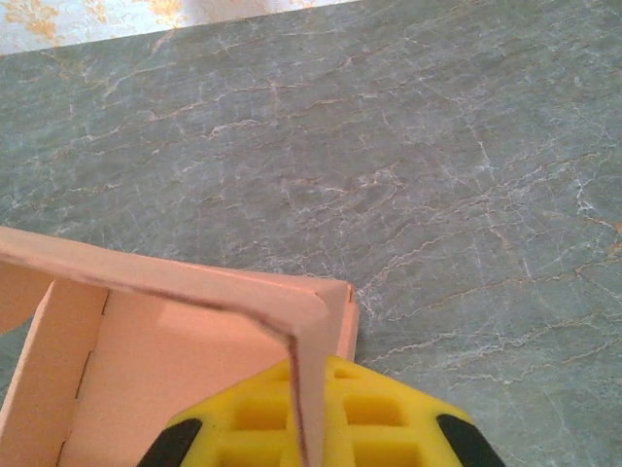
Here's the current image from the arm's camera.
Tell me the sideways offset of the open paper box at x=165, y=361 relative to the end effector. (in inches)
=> The horizontal offset in the image from the tool tip to the open paper box at x=165, y=361 is 3.4 inches to the left.
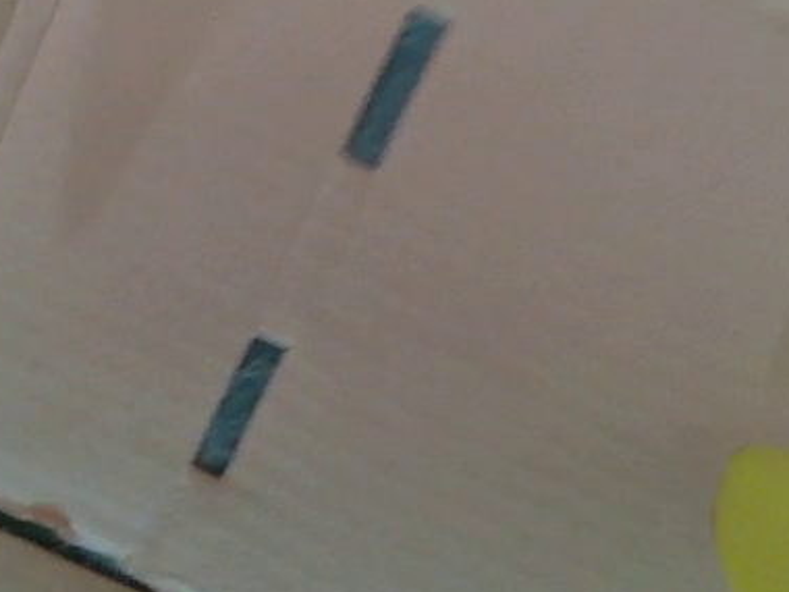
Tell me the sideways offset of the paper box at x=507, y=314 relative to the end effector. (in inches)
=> The horizontal offset in the image from the tool tip to the paper box at x=507, y=314 is 1.0 inches to the right.
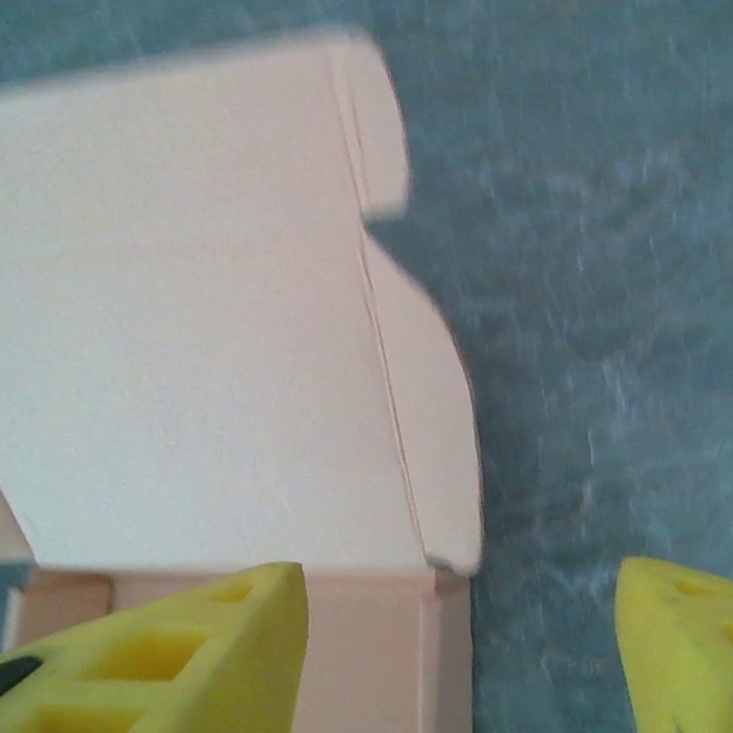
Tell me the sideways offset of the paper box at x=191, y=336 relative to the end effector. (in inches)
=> The horizontal offset in the image from the tool tip to the paper box at x=191, y=336 is 2.8 inches to the left.
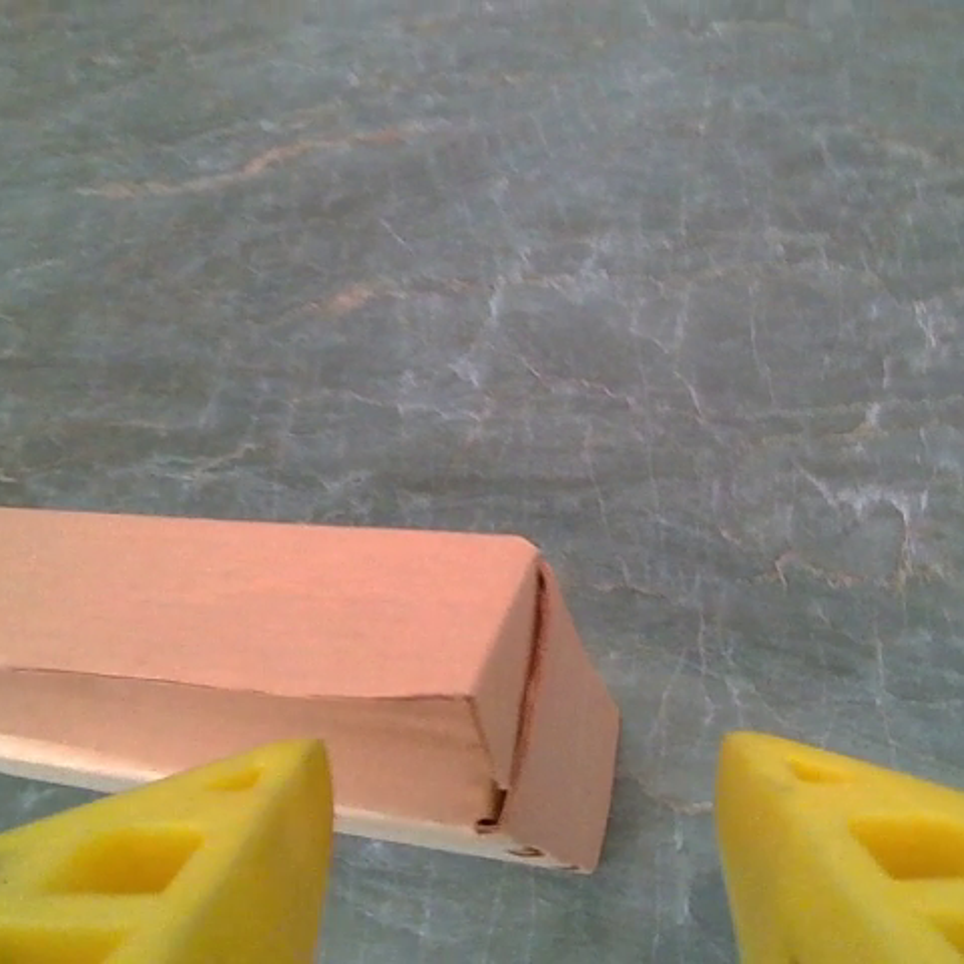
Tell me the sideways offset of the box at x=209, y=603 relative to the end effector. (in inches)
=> The horizontal offset in the image from the tool tip to the box at x=209, y=603 is 1.9 inches to the left.
